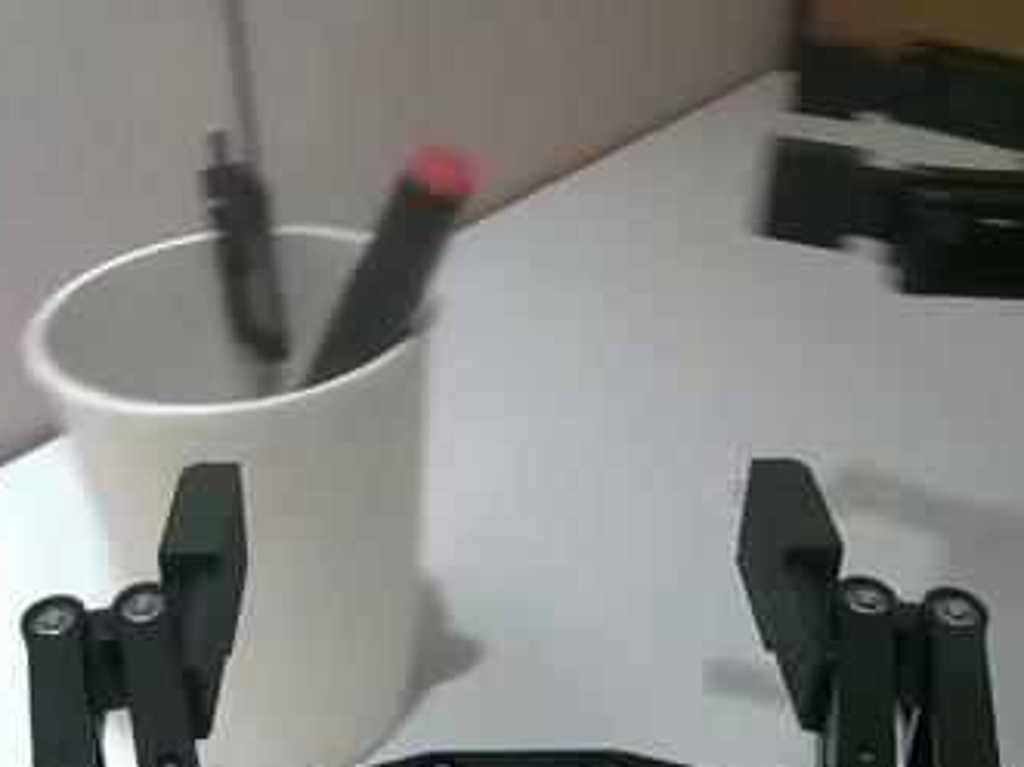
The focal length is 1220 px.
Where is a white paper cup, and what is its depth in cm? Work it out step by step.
Position in the image: (128, 351)
Edge pixels: (181, 240), (382, 739)
Size in the image = sqrt((382 - 181)^2 + (739 - 240)^2) = 538 px
Actual size ≈ 13.1 cm
Depth = focal length * actual size / size in the image = 1220 * 13.1 / 538 = 29.7 cm
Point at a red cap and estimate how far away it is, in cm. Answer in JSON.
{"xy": [437, 168], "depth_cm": 24.0}
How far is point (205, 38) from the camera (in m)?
0.450
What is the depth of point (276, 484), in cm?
24.4
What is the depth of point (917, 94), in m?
0.283
